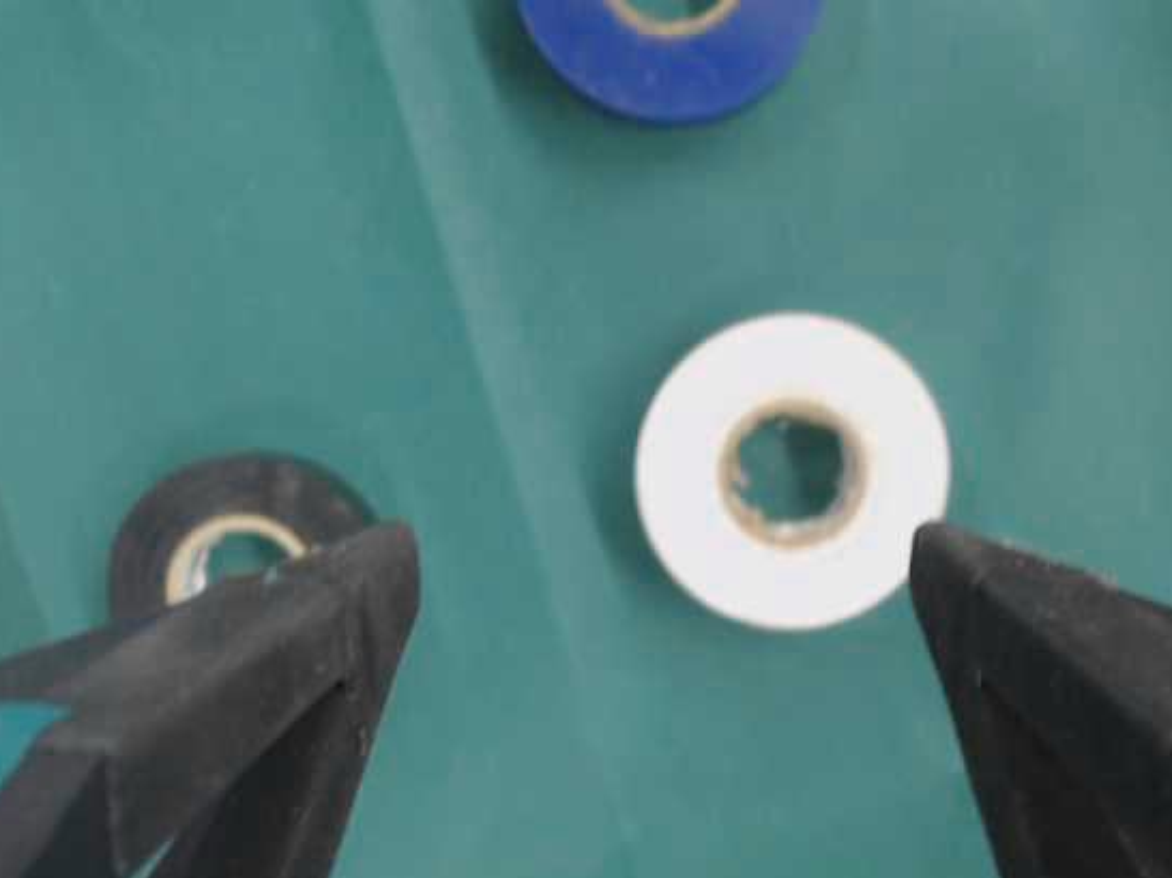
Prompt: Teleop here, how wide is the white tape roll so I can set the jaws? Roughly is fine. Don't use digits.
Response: three inches

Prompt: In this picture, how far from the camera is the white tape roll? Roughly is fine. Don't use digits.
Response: thirteen inches

